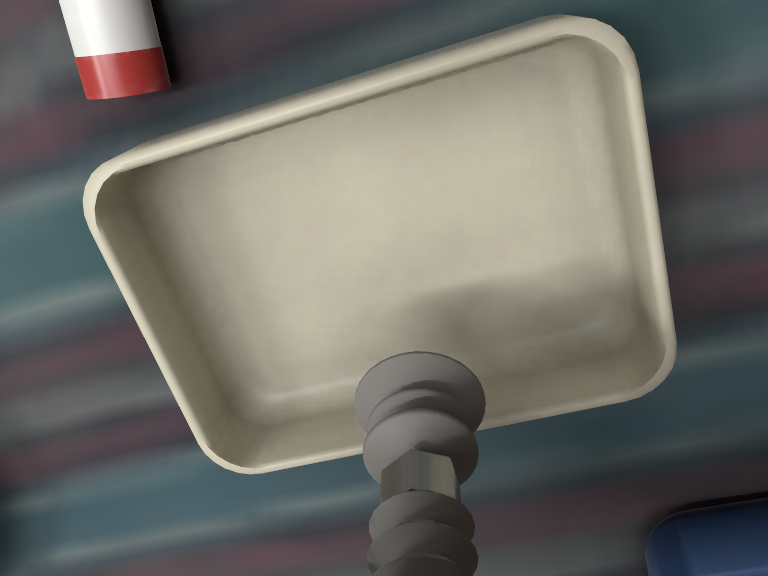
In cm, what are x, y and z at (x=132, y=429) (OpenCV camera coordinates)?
(-7.3, 4.1, 18.5)

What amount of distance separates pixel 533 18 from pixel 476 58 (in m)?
0.03

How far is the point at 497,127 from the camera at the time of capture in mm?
138

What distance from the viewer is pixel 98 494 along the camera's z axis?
0.20 meters

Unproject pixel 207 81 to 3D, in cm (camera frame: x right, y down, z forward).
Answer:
(-3.9, -4.6, 14.2)

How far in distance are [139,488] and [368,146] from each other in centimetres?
12.7

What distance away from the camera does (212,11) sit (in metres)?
0.14

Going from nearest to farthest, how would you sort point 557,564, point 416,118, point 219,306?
point 416,118, point 219,306, point 557,564

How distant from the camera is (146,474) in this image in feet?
0.63

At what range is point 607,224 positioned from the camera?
144 mm

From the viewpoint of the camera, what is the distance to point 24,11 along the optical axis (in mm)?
139

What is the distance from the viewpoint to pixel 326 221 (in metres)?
0.15

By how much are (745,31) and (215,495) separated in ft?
0.59

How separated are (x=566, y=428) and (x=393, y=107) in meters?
0.10

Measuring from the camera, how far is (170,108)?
145mm

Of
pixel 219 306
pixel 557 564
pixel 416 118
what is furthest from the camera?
pixel 557 564

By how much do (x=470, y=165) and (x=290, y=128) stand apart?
1.59 inches

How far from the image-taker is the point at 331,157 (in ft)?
0.47

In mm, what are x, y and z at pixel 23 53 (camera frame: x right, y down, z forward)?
(-80, -52, 143)

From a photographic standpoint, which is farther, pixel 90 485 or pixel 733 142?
pixel 90 485

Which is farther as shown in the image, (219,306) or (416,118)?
(219,306)

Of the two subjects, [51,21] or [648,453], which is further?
[648,453]

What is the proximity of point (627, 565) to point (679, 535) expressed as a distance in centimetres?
2.9
